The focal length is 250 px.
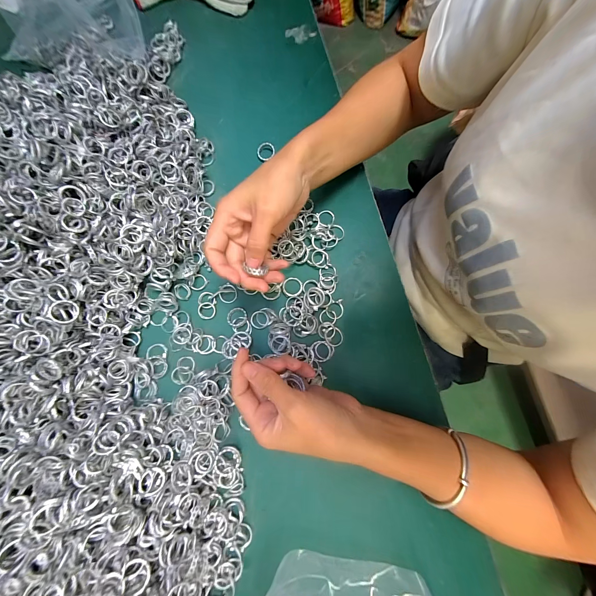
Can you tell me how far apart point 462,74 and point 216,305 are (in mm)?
320

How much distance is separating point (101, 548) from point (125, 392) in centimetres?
13.1

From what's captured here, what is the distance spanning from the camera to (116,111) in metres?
0.304

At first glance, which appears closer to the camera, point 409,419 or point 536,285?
point 536,285

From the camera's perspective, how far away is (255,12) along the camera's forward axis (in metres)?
0.398

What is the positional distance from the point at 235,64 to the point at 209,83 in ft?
0.161

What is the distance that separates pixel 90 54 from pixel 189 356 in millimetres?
463

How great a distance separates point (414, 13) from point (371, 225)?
1739 millimetres

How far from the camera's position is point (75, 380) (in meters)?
0.253

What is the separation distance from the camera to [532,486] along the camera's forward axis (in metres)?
0.219

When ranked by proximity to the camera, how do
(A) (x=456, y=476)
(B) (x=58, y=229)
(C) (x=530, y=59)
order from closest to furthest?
(C) (x=530, y=59)
(A) (x=456, y=476)
(B) (x=58, y=229)

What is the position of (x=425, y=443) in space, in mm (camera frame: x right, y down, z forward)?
(105, 120, 207)

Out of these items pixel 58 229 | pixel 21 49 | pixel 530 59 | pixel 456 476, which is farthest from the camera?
pixel 21 49

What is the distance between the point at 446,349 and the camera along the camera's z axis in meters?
0.389

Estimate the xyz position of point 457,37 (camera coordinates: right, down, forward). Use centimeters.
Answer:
(13.3, -21.7, 20.8)

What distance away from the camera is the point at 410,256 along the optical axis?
37.1 cm

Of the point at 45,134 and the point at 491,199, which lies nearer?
the point at 491,199

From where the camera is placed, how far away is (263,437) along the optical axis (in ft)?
0.634

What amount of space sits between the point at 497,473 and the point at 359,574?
14.7 cm

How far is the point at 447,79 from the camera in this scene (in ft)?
0.727

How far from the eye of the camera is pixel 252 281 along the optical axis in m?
0.225

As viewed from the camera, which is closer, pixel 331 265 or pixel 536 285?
pixel 536 285

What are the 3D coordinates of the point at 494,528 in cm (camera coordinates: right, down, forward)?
(16.4, 19.2, 20.8)
